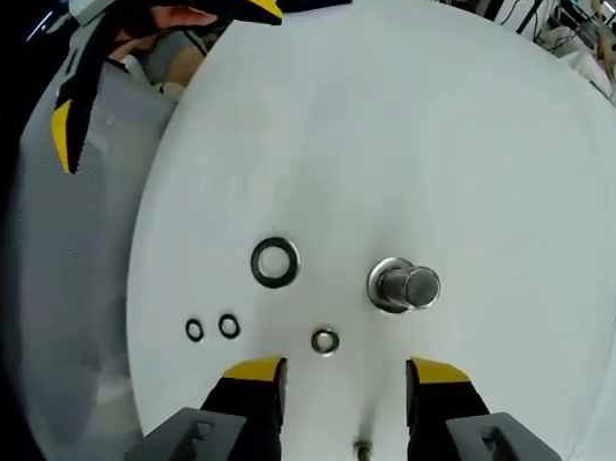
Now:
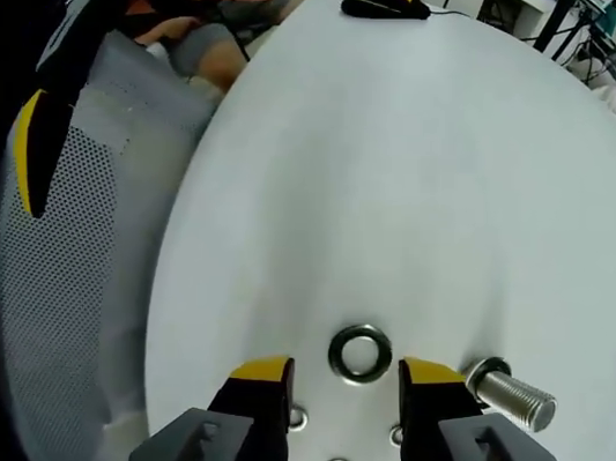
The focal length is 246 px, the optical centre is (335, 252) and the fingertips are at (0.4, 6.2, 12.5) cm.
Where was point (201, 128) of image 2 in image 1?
[167, 121]
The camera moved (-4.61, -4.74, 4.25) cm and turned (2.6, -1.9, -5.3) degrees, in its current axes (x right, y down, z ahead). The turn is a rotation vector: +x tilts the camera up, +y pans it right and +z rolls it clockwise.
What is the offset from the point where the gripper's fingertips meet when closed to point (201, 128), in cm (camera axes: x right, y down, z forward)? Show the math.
Match in image 1: (167, 121)
Lens distortion: too large to triangulate
Estimated depth ≈ 16.3 cm
Right of the camera ≈ -11.1 cm
Down from the camera ≈ -10.3 cm
Offset = (right, down, depth) - fingertips = (-11.1, -10.3, 16.3) - (0.4, 6.2, 12.5) = (-11.5, -16.5, 3.8) cm
Between the fingers? no
